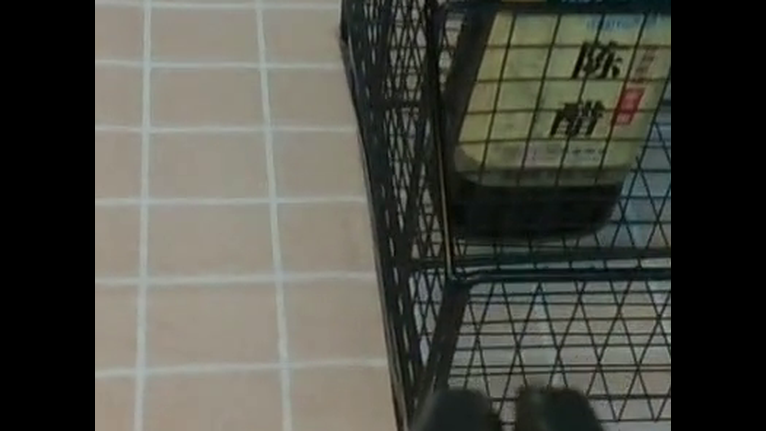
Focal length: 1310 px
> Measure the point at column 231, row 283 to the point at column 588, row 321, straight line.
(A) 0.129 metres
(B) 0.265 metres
A
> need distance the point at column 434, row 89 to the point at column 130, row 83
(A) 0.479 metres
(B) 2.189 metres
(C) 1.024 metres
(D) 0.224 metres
D
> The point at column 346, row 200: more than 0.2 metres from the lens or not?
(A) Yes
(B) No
A
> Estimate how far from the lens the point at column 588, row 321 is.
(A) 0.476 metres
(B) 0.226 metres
A
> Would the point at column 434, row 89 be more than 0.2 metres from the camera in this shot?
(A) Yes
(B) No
A
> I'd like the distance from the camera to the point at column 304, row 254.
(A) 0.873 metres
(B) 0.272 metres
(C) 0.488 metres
C
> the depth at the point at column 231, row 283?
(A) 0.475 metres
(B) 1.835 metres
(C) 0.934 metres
A
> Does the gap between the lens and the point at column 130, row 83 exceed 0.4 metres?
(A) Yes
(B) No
A
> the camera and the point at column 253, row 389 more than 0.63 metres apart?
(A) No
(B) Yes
A
